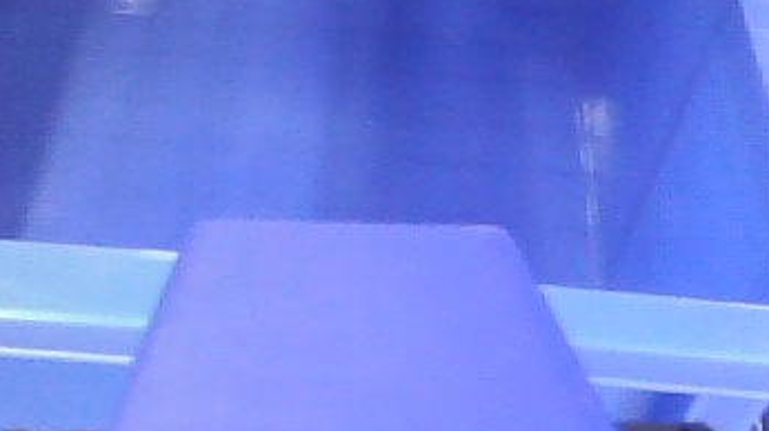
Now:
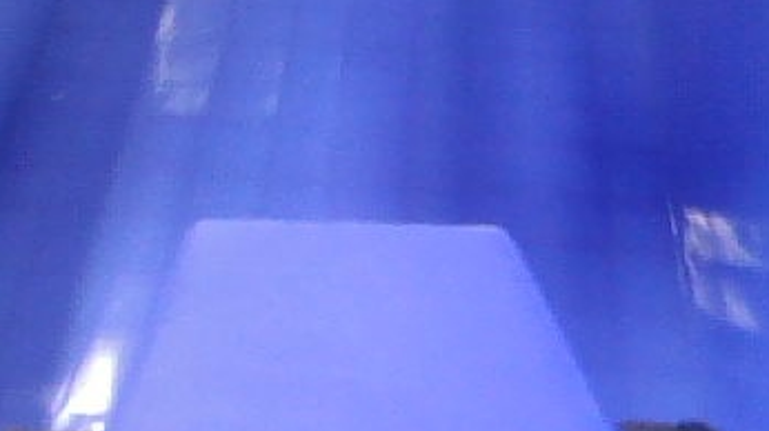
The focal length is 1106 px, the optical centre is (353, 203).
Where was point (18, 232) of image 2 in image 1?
out of view
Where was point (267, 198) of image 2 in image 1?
[215, 43]
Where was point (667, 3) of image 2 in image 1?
out of view
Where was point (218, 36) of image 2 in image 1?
out of view
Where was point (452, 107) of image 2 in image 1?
out of view
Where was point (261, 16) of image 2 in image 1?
out of view
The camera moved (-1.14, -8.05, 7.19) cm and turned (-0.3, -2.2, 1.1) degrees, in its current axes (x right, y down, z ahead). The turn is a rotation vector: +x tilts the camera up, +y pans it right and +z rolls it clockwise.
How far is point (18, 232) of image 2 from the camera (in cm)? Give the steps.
In image 1: out of view, so can't triangulate
Depth by eye ≈ 47.1 cm
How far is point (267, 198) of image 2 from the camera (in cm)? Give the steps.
In image 1: (215, 43)
Lens distortion: small
With the camera's turn undone = (215, 43) rotated by (0.3, 2.2, -1.1) degrees = (255, 40)
Parallax in y = 40 − 198 = -158 px
Pixels from centre = 40 − 203 = -163 px
Depth = (focal length × move down − pixels from centre × move ahead) / parallax = (1106 × (-8.05) − (-163) × 7.19) / (-158) = (-8903.3 − (-1171.97)) / (-158) = -7731.33 / (-158) = 48.9 cm
